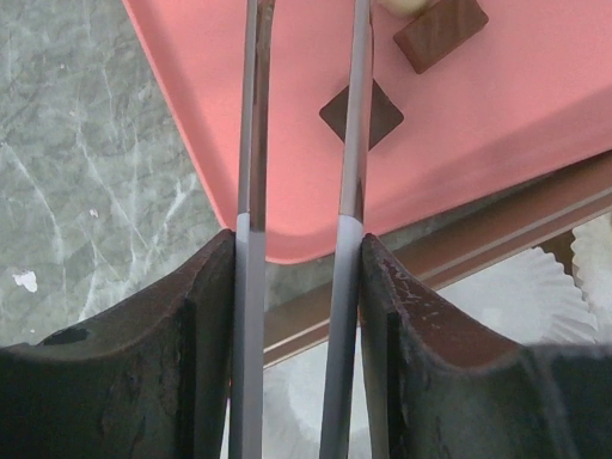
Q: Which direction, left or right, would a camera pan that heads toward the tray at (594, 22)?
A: right
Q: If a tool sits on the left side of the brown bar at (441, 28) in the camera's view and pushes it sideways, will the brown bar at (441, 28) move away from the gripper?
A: yes
